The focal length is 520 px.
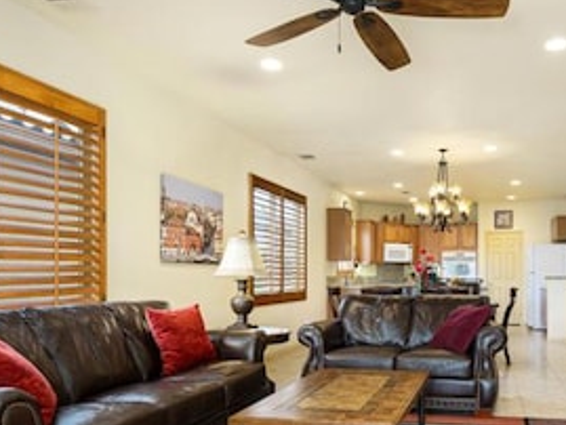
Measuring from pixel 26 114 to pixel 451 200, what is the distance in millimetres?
4850

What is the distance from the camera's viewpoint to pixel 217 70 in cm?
447

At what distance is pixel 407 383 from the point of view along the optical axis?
2842mm

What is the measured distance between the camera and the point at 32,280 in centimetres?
375

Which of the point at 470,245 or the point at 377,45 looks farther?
the point at 470,245

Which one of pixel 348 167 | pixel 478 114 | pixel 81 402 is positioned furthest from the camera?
pixel 348 167

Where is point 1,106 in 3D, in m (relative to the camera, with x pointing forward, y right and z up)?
(3.71, -1.57, 0.59)

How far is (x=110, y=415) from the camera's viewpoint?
2.45 m

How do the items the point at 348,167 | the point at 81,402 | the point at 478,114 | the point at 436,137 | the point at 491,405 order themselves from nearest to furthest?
the point at 81,402 < the point at 491,405 < the point at 478,114 < the point at 436,137 < the point at 348,167

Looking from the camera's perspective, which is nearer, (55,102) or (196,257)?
(55,102)

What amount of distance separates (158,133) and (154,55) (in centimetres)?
85

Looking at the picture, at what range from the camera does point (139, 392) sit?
9.62 ft

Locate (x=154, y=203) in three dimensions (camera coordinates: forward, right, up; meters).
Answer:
(4.88, -1.00, 0.05)

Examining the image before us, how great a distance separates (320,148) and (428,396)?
149 inches

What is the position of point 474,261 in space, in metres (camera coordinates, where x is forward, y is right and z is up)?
(10.55, 4.17, -1.06)

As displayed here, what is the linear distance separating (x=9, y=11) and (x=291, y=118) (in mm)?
2506

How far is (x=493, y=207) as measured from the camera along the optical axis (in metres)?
10.6

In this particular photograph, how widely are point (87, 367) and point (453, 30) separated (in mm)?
2981

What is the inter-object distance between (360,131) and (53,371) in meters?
3.97

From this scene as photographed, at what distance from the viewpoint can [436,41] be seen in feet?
11.6

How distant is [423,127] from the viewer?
556 centimetres

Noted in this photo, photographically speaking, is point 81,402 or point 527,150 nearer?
point 81,402

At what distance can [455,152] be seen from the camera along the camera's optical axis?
21.6 feet
